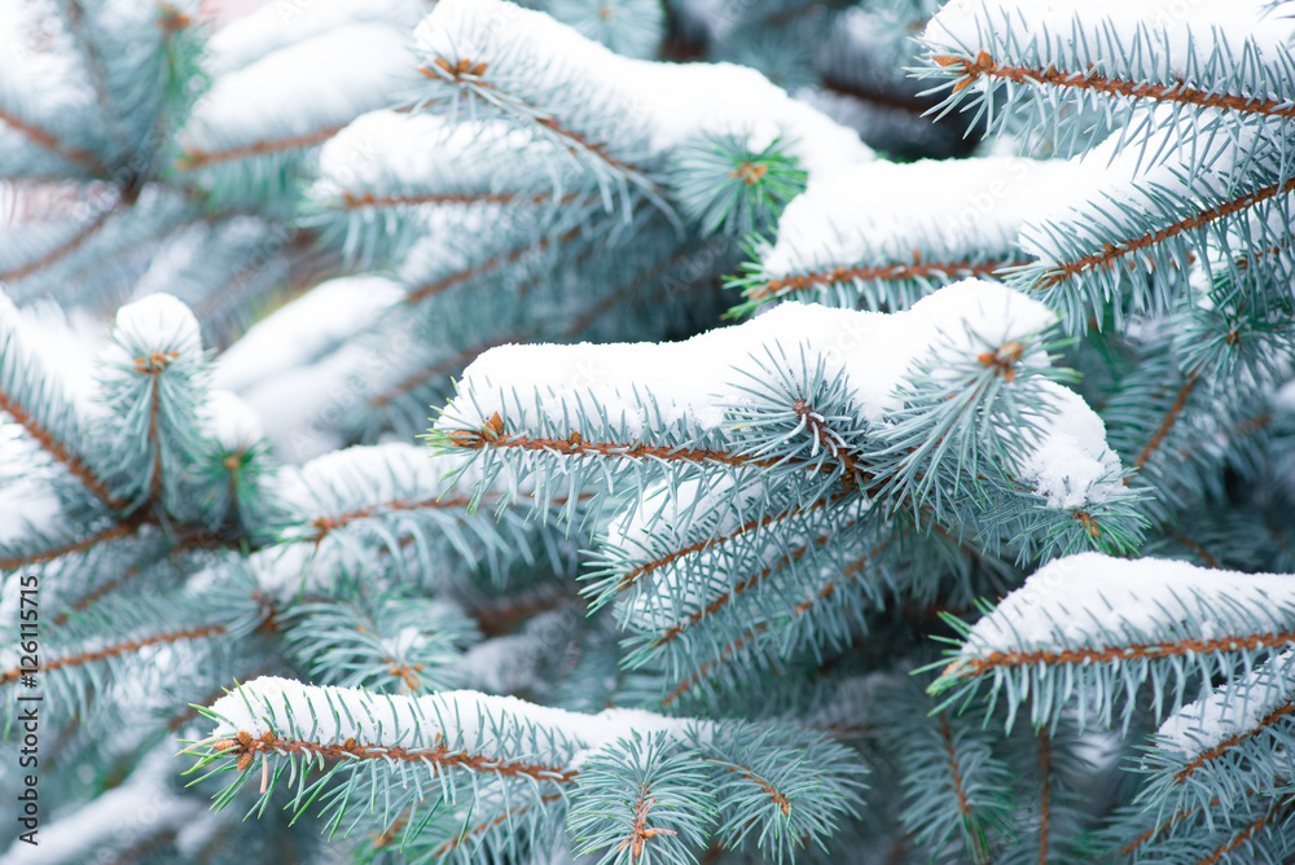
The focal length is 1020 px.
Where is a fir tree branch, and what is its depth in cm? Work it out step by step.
Position in the image: (389, 754)
Endpoints: (215, 743), (575, 772)
Size in the image = √((575 − 215)² + (772 − 743)²) = 361 px
Actual size ≈ 15.5 cm
Depth = focal length × actual size / size in the image = 1020 × 15.5 / 361 = 43.8 cm
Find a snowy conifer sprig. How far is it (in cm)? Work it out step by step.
Position in the image: (795, 469)
Endpoints: (438, 443), (1101, 443)
Size in the image = 1101 − 438 = 663 px
Actual size ≈ 29.0 cm
Depth = focal length × actual size / size in the image = 1020 × 29.0 / 663 = 44.6 cm
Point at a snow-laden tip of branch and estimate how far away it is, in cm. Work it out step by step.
Position in the image: (716, 383)
Endpoints: (462, 389), (1074, 394)
Size in the image = √((1074 − 462)² + (394 − 389)²) = 612 px
Actual size ≈ 26.2 cm
Depth = focal length × actual size / size in the image = 1020 × 26.2 / 612 = 43.7 cm
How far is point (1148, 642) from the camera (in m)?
0.408
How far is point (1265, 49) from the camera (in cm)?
45.1
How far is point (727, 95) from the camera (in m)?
0.657
